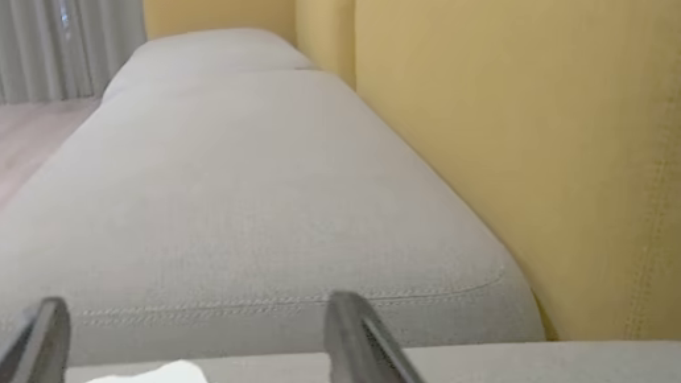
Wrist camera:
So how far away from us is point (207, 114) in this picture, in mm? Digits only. 1021
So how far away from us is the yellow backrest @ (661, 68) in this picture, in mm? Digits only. 489
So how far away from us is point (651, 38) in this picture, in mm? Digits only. 493
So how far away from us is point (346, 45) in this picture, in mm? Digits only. 1625
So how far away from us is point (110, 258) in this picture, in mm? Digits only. 550
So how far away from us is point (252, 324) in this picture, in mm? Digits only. 510
